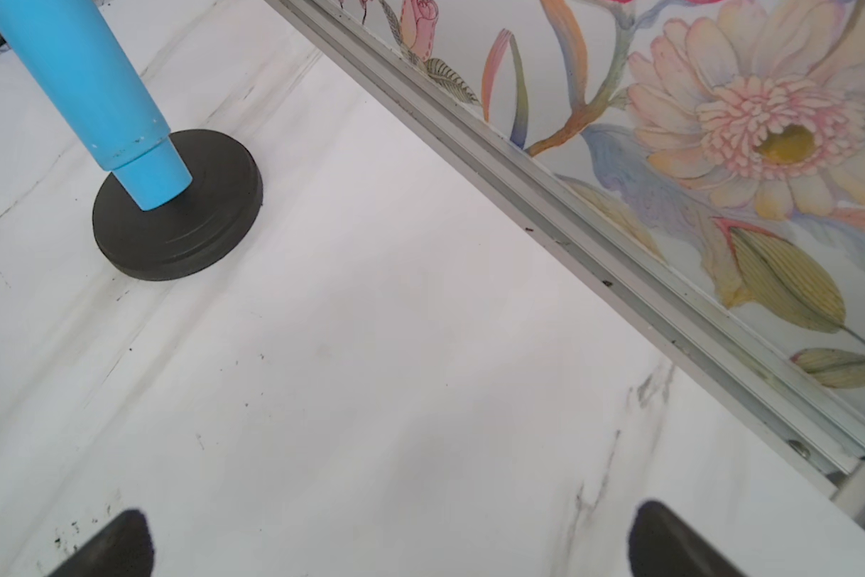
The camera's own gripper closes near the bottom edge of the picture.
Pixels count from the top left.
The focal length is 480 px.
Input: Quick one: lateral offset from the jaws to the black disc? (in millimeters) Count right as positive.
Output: -130
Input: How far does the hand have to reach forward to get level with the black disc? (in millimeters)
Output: 206
